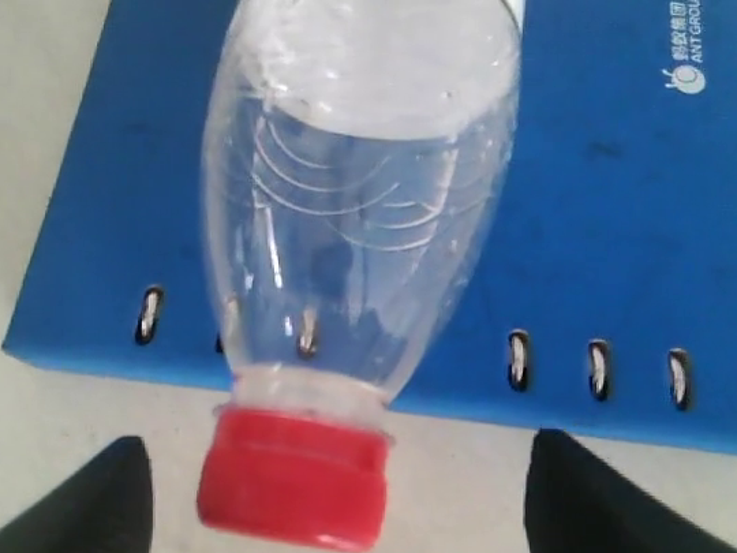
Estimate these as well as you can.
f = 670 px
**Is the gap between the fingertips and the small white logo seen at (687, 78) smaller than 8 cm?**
no

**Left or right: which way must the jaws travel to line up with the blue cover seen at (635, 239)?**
right

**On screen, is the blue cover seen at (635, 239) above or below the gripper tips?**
above

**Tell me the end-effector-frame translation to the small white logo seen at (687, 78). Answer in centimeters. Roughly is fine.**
10 cm right / 6 cm up / 10 cm forward

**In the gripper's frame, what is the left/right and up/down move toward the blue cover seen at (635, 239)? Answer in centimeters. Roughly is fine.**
7 cm right / 3 cm up

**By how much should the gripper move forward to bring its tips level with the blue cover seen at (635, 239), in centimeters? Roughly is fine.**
~7 cm

